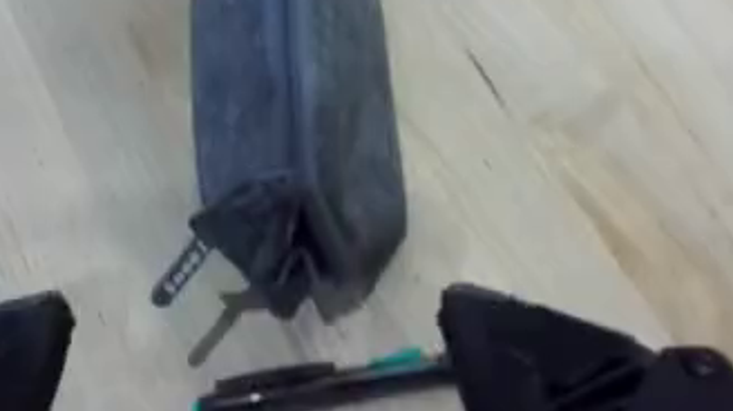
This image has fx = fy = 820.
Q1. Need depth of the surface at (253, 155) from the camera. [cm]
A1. 26.9 cm.

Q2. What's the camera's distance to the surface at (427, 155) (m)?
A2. Somewhere near 0.363 m.

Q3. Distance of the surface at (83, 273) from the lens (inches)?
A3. That's 12.9 in.

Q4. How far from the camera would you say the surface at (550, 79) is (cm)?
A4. About 38.4 cm.

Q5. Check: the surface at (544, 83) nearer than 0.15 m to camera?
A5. No.

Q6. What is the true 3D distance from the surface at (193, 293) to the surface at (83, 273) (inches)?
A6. Approximately 1.9 in.

